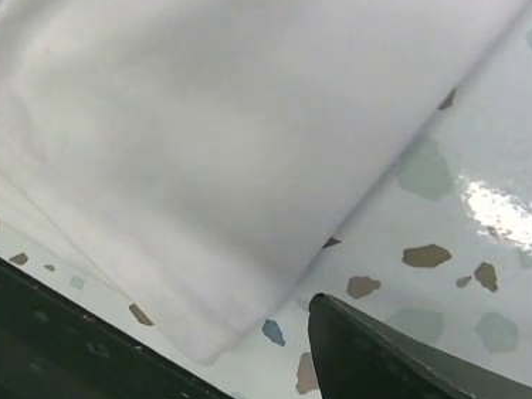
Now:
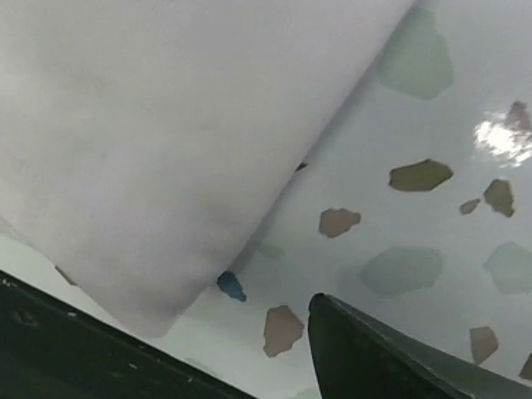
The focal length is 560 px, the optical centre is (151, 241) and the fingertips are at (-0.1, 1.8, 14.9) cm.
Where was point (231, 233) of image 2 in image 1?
[277, 289]
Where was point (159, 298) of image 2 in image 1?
[214, 338]
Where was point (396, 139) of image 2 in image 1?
[408, 227]
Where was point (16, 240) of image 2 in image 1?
[100, 282]
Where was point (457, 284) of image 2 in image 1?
[455, 342]
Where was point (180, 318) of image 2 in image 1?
[228, 354]
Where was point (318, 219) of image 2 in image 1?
[347, 283]
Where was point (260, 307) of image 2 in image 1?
[295, 351]
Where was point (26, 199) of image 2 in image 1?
[112, 246]
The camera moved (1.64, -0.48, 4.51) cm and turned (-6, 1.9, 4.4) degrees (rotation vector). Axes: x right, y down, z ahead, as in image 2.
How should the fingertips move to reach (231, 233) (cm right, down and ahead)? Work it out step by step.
In image 1: (277, 289)
Lens distortion: small
Without the rotation = (277, 289) rotated by (6, -1.9, -4.4) degrees = (258, 221)
Parallax in x = 258 − 231 = 27 px
Pixels from centre = 258 − 151 = 107 px
Depth = (focal length × move right − pixels from centre × move ahead) ÷ parallax = (560 × 1.64 − 107 × 4.51) ÷ 27 = (918.4 − 482.57) ÷ 27 = 435.83 ÷ 27 = 16.1 cm
Right of the camera = (x − centre x) × depth ÷ focal length = (231 − 151) × 16.1 ÷ 560 = 2.3 cm
Down from the camera = (y − centre y) × depth ÷ focal length = (233 − 241) × 16.1 ÷ 560 = -0.2 cm
From the fingertips = (right, down, depth) − fingertips = (2.3, -0.2, 16.1) − (-0.1, 1.8, 14.9) = (2.4, -2.0, 1.2) cm
Would the fingertips close on that exact spot? no
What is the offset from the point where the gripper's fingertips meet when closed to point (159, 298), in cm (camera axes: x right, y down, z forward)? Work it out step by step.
In image 1: (214, 338)
Lens distortion: small
Without the rotation = (214, 338) rotated by (6, -1.9, -4.4) degrees = (200, 274)
Parallax in x = 200 − 159 = 41 px
Pixels from centre = 200 − 151 = 49 px
Depth = (focal length × move right − pixels from centre × move ahead) ÷ parallax = (560 × 1.64 − 49 × 4.51) ÷ 41 = (918.4 − 220.99) ÷ 41 = 697.41 ÷ 41 = 17.0 cm
Right of the camera = (x − centre x) × depth ÷ focal length = (159 − 151) × 17.0 ÷ 560 = 0.2 cm
Down from the camera = (y − centre y) × depth ÷ focal length = (298 − 241) × 17.0 ÷ 560 = 1.7 cm
From the fingertips = (right, down, depth) − fingertips = (0.2, 1.7, 17.0) − (-0.1, 1.8, 14.9) = (0.3, -0.1, 2.1) cm
Would the fingertips close on that exact spot? maybe
